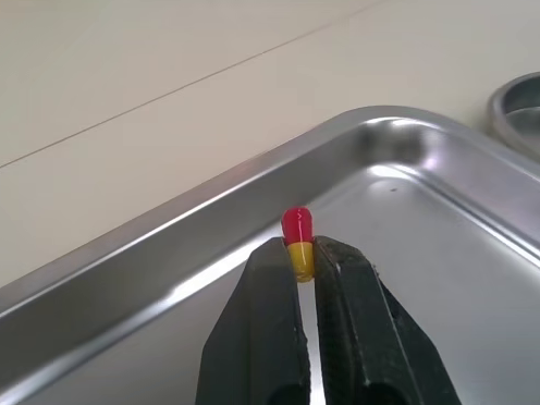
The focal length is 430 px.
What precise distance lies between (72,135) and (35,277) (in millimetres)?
135

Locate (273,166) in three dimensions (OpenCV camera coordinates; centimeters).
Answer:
(0.2, -1.6, 19.4)

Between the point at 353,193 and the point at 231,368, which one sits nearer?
the point at 231,368

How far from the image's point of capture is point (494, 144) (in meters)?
0.20

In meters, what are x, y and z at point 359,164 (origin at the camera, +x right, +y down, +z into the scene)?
(0.046, -0.019, 0.222)

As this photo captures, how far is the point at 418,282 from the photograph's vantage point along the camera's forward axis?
0.18 meters

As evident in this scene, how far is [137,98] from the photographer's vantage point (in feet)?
0.95

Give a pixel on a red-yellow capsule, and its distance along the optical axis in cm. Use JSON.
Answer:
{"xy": [296, 242], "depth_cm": 10.0}

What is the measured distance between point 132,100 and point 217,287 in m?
0.16

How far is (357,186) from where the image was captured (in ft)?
0.72

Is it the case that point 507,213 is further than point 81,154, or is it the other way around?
point 81,154

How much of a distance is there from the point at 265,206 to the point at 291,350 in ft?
0.46

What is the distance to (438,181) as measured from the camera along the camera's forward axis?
217 millimetres

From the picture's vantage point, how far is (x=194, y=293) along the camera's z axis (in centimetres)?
18.4

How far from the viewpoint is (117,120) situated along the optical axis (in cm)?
27.4

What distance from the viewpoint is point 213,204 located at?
18.3 cm

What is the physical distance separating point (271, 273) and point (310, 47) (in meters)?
0.29

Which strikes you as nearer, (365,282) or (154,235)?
(365,282)
